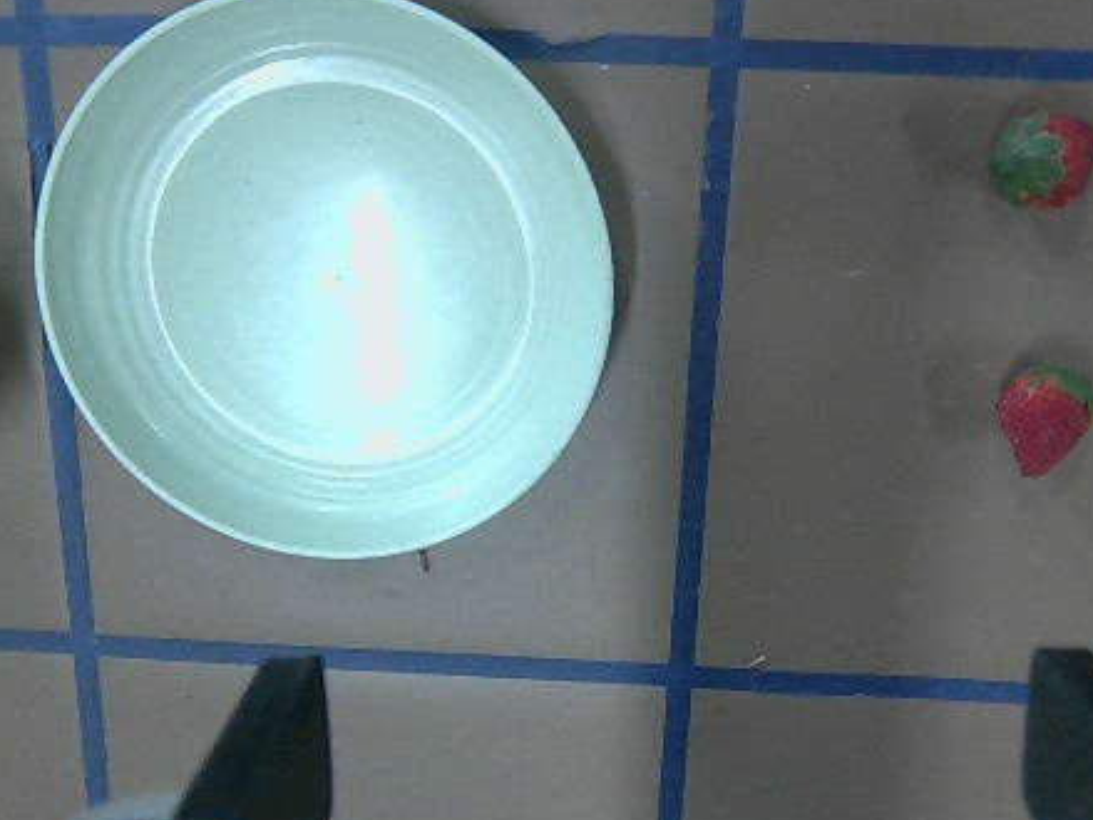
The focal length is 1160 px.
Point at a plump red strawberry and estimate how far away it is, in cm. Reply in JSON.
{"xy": [1044, 157], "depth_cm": 37.0}
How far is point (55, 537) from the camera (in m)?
0.453
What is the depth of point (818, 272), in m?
0.412
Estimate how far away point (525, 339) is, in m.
0.413
